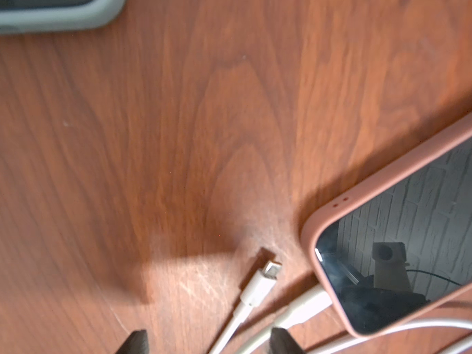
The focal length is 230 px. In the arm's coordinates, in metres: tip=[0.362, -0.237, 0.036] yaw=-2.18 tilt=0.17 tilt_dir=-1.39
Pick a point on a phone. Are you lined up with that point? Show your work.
Phone: pixel (438, 225)
Going straight down, the gripper lands at: (207, 301)
Gap right in the image ≈ 0.103 m
Gap up in the image ≈ 0.036 m
Image right, in the arm's axes = (cos(yaw), sin(yaw)) = (cos(-2.18), sin(-2.18)) = (-0.572, -0.820)
Image up, in the arm's axes = (-sin(yaw), cos(yaw)) = (0.820, -0.572)
Move = gap right × image right + gap up × image up = 0.103 × (-0.572, -0.820) + 0.036 × (0.820, -0.572) = (-0.029, -0.105) m
New position = tip + move = (0.362, -0.237) + (-0.029, -0.105) = (0.333, -0.342) m
Distance to move = √((-0.029)² + (-0.105)²) = 0.109 m
Lined up (within 0.02 m)? 0.109 ≥ 0.02, so no
